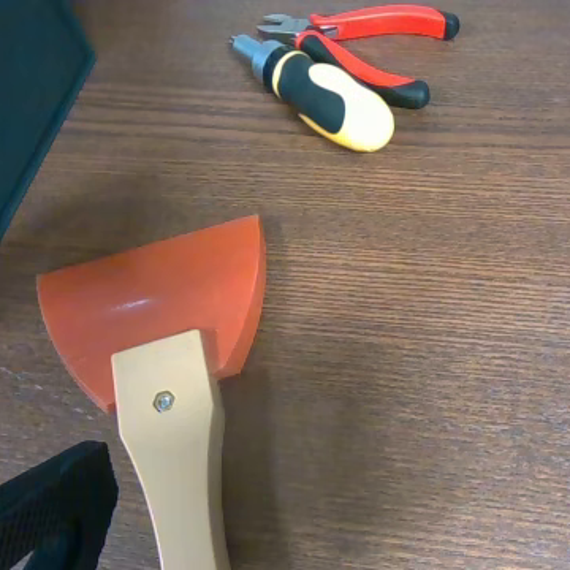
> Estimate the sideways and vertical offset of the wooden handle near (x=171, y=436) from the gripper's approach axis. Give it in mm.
You'd move 64mm left and 49mm down.
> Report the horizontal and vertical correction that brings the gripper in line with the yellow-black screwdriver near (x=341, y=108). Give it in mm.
Adjust 9mm left and 47mm up.
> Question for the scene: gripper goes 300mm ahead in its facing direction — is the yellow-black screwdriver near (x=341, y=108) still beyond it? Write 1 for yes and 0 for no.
0
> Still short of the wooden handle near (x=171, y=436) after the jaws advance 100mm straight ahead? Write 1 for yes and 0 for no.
0
